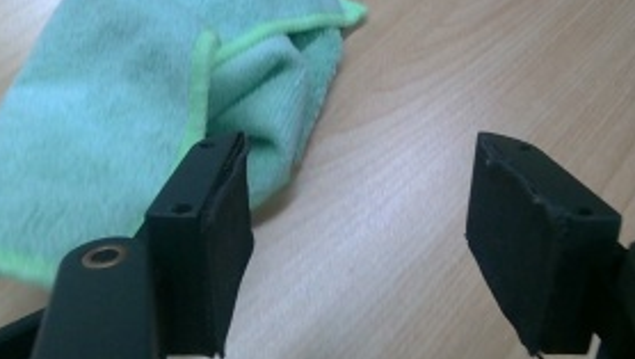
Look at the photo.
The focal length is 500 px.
distance from camera to the surface at (108,85)? No need to be exact.
Answer:
About 169 millimeters
how far the green cloth at (119,97) from the surface at (483,165)
No need to be exact.
Answer:
About 121 millimeters
Next: the green cloth at (119,97) or the surface at (483,165), which is closer to the camera?
Answer:
The surface at (483,165)
Say the depth of the surface at (87,3). No need to be exact.
Answer:
About 183 millimeters
what is distance of the surface at (617,158) to the camera
No need to be exact.
Answer:
About 205 millimeters
From the surface at (617,158), how far is the surface at (629,197)? No need to be exact.
Answer:
About 18 millimeters
Tell me how far it is between the surface at (87,3) and the surface at (108,270). No need to be exact.
Answer:
About 146 millimeters
Which lies at the greater depth: the surface at (108,270) or the surface at (332,49)?
Answer:
The surface at (332,49)
